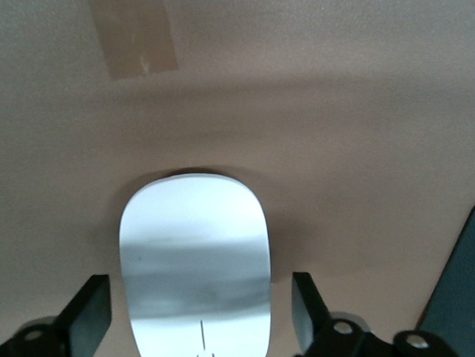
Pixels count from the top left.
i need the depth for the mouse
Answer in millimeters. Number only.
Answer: 143
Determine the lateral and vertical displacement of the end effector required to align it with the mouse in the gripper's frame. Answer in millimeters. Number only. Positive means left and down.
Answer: (+2, -24)
